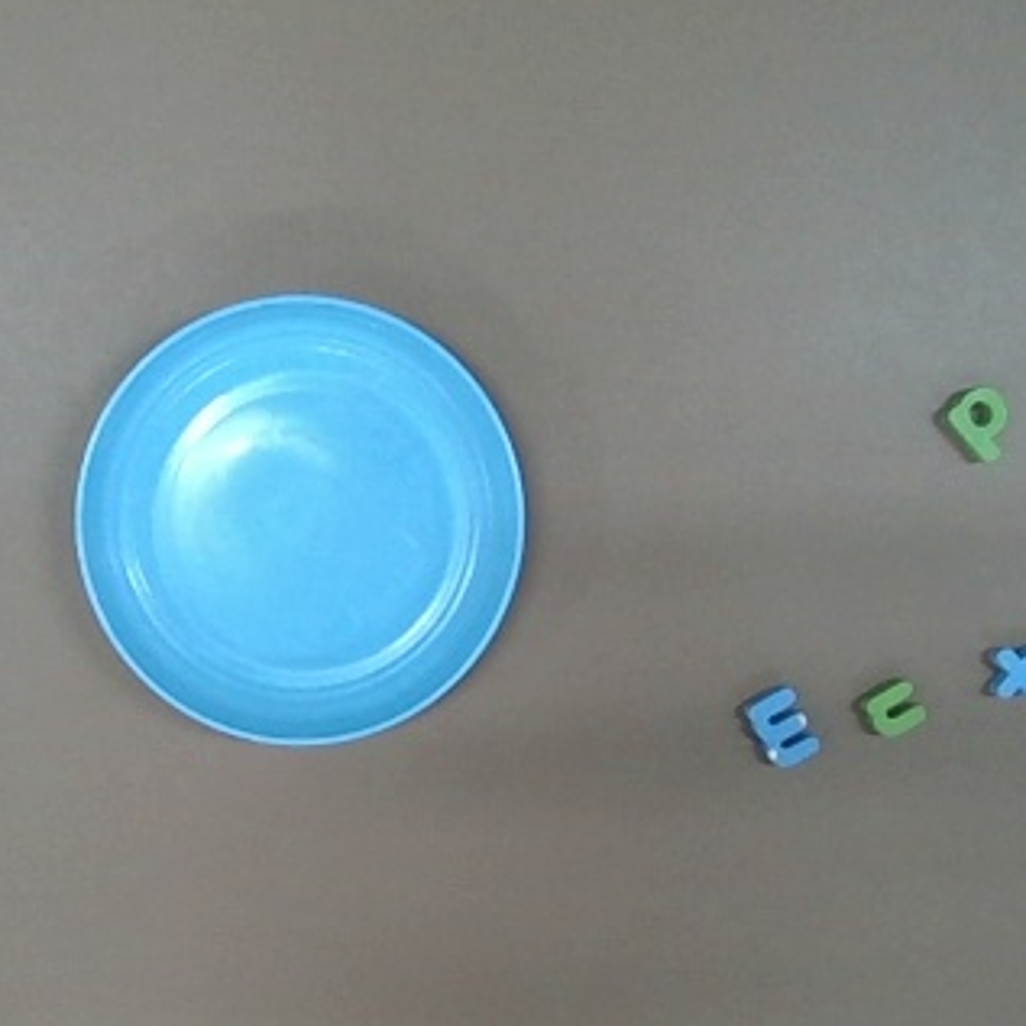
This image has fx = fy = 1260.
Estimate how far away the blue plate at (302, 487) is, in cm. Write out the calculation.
Physical size ≈ 19.9 cm
Opposite edges: (301, 296), (301, 742)
Size in the image = 742 − 296 = 446 px
Distance from the camera = focal length × physical size / size in the image = 1260 × 19.9 / 446 = 56.2 cm
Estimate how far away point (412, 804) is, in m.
0.612
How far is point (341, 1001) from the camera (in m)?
0.631
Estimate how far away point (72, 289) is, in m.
0.560
